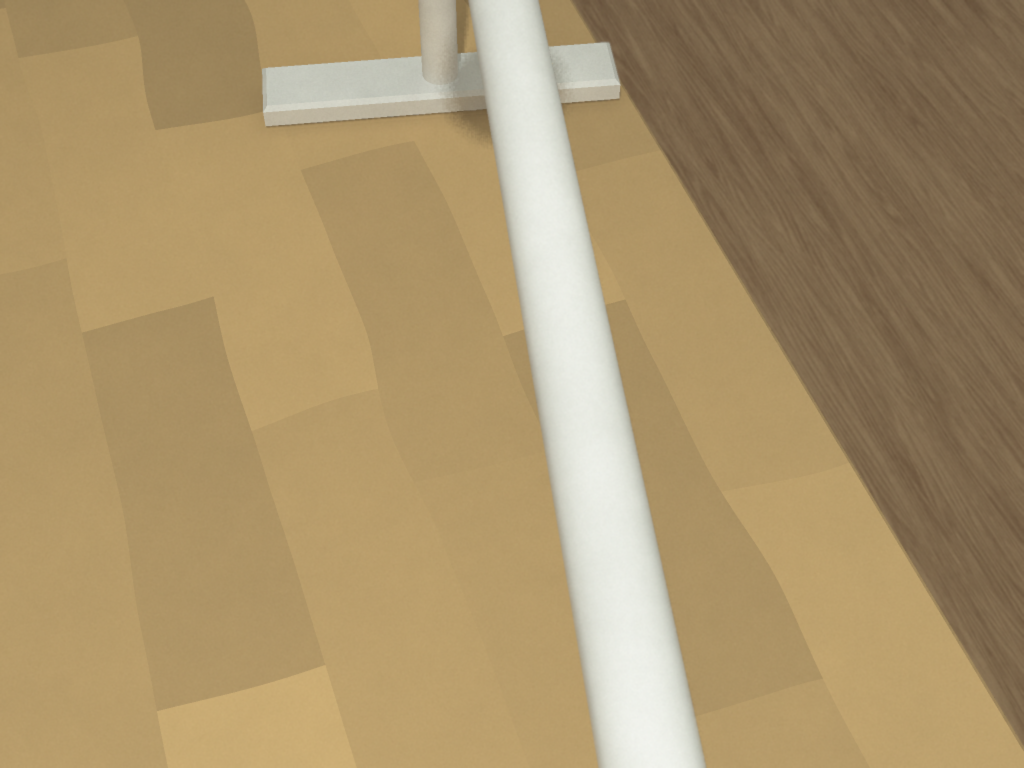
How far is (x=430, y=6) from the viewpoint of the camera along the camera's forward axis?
61.9 cm

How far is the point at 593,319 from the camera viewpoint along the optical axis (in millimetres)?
268

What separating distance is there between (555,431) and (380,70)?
435 millimetres

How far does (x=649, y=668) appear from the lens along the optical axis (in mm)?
222

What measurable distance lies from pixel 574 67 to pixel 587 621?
0.47 metres

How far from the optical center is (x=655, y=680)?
0.725 feet

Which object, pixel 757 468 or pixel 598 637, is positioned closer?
pixel 598 637

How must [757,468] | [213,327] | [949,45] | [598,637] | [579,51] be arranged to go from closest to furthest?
1. [598,637]
2. [757,468]
3. [213,327]
4. [579,51]
5. [949,45]

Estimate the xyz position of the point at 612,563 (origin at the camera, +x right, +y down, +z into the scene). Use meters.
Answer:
(0.016, 0.029, 0.234)

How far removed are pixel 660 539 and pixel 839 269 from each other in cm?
104.1

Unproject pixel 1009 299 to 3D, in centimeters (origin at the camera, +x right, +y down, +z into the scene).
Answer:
(50.6, -8.6, 147.7)

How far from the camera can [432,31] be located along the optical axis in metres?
0.63

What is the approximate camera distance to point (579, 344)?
263 millimetres

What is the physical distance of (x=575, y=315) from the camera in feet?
0.88

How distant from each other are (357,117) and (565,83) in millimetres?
95

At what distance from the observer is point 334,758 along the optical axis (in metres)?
0.46

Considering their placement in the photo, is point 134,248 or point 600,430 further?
point 134,248

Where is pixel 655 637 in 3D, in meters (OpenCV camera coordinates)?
(0.022, 0.039, 0.226)

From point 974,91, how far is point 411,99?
3.941 ft

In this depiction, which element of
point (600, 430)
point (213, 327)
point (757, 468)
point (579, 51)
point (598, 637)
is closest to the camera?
point (598, 637)

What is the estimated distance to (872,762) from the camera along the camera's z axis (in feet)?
1.52

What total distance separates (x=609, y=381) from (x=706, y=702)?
0.25 meters
